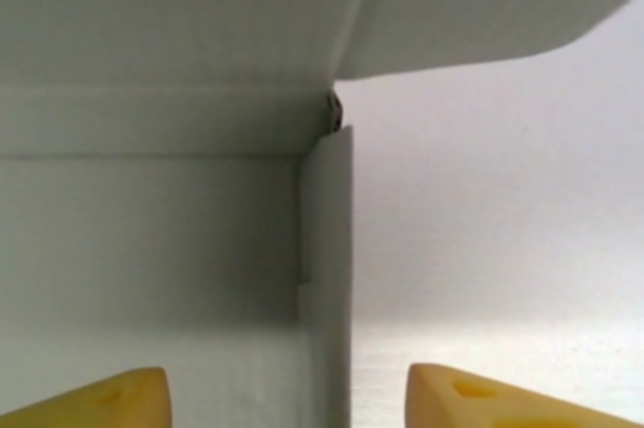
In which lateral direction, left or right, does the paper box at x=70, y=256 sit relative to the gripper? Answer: Left.
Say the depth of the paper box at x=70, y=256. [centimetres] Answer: 13.9 cm.
